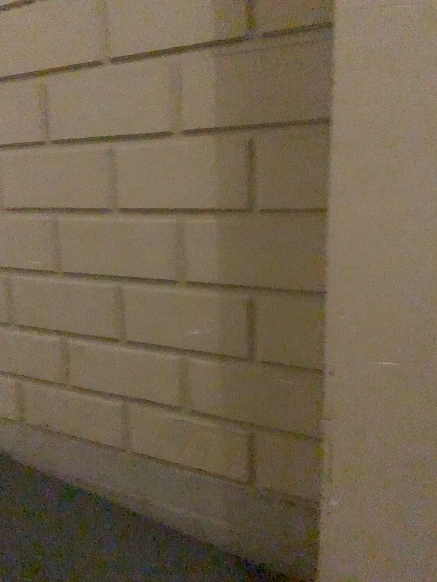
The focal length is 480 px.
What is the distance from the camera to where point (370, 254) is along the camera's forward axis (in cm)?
124

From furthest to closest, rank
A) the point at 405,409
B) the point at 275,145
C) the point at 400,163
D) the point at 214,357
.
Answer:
the point at 214,357
the point at 275,145
the point at 405,409
the point at 400,163

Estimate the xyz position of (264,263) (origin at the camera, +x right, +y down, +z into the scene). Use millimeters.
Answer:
(168, -75, 1744)

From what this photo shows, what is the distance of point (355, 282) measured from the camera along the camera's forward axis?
4.18ft

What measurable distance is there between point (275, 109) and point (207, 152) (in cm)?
29

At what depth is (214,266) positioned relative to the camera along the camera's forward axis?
184 cm

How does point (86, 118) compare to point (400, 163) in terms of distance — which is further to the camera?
point (86, 118)

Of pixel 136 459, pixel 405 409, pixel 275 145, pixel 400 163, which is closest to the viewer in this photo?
pixel 400 163

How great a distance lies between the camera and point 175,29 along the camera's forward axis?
1729mm

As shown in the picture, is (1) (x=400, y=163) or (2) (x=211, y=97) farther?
(2) (x=211, y=97)

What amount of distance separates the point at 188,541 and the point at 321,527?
2.58 ft

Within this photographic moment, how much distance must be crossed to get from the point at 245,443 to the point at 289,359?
16.5 inches

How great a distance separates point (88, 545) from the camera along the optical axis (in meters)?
1.97

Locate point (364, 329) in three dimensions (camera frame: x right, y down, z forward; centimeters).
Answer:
(39, 12, 129)

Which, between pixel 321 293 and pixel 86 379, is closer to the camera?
pixel 321 293

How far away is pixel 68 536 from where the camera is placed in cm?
201

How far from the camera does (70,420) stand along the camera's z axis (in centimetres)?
237

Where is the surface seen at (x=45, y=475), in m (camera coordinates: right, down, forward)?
(-0.85, 0.94, 2.39)

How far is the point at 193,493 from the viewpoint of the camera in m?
2.09

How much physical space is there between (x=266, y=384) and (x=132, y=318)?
65 cm

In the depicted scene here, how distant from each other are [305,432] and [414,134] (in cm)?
112

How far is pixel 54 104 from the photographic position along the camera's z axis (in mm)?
2057

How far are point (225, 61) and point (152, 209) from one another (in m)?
0.61
